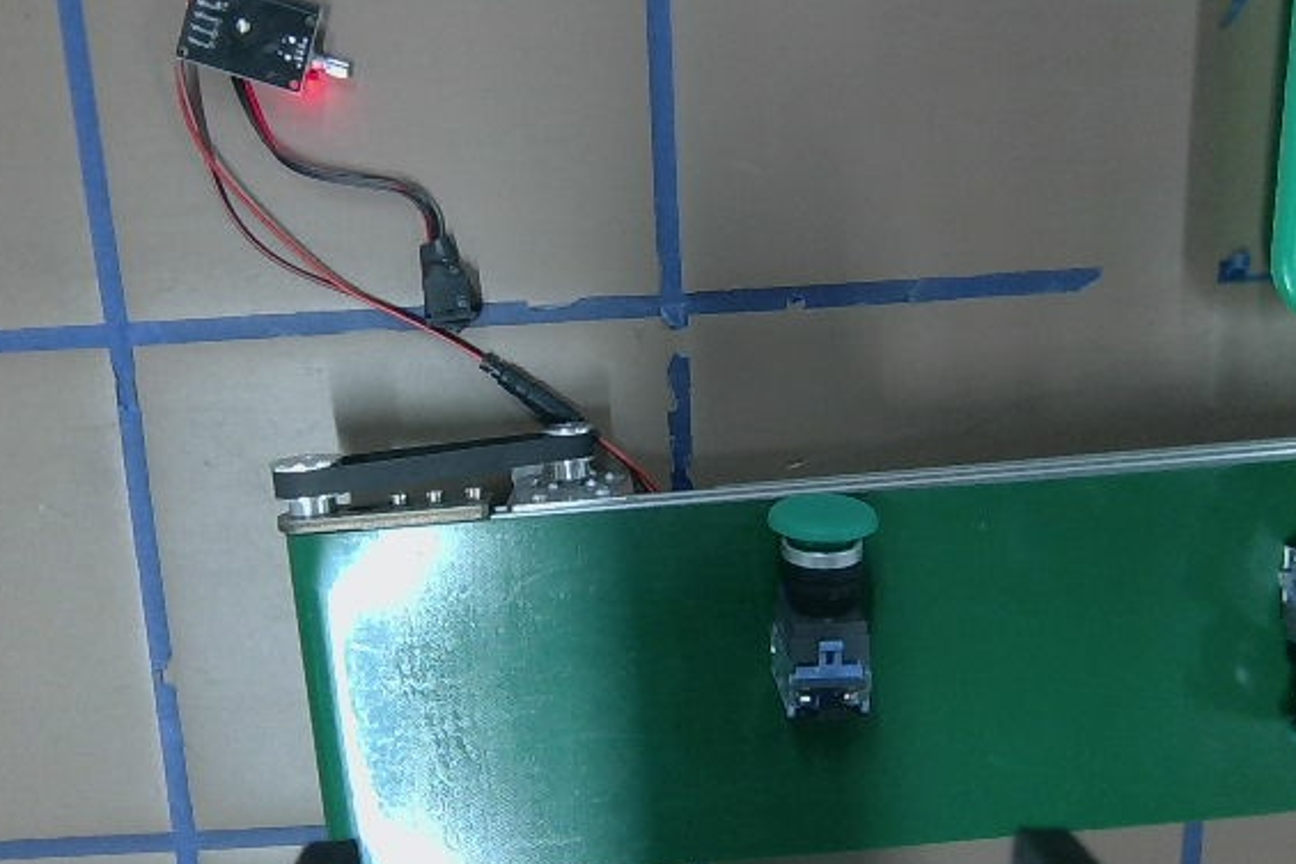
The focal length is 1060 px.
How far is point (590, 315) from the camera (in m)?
0.459
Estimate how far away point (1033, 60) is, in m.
0.443
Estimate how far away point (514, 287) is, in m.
0.457
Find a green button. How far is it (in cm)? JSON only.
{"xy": [810, 519], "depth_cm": 39.4}
